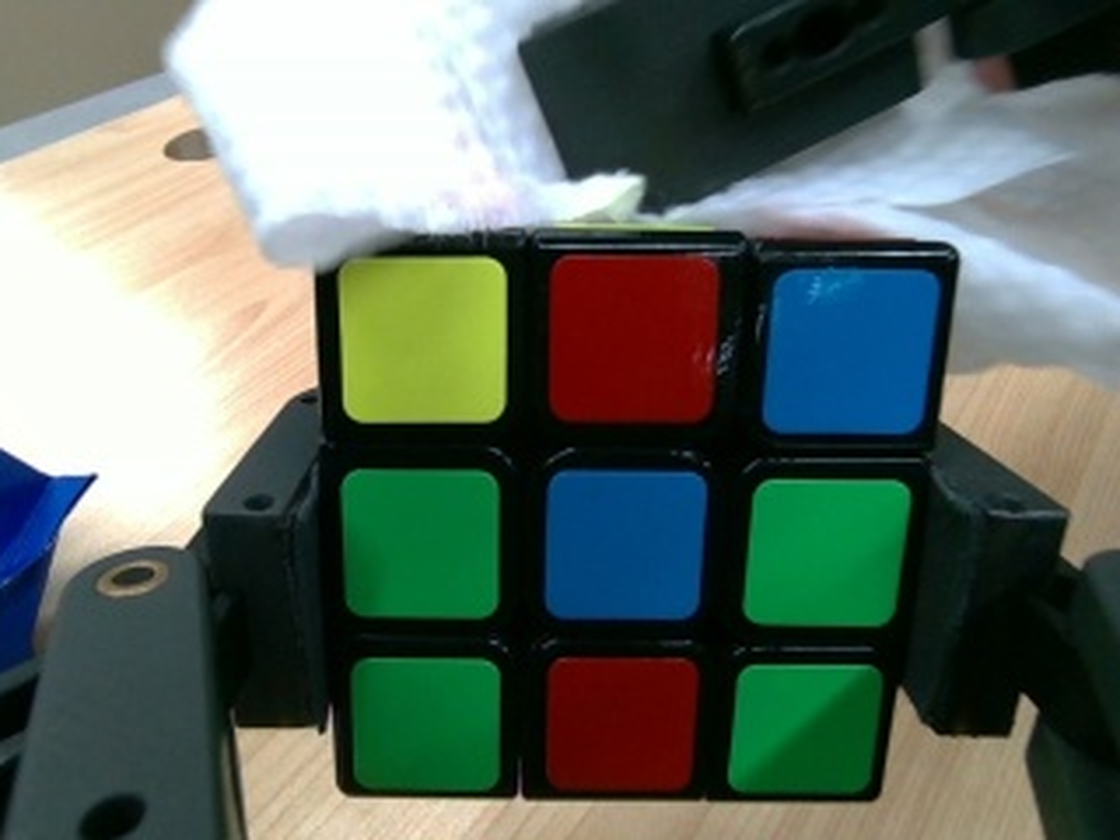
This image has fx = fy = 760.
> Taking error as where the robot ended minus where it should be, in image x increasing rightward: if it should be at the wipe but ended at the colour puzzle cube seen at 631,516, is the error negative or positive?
Positive.
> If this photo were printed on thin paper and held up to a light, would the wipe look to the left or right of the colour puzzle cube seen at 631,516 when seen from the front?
Left.
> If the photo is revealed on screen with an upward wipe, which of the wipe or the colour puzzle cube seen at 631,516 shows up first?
The colour puzzle cube.
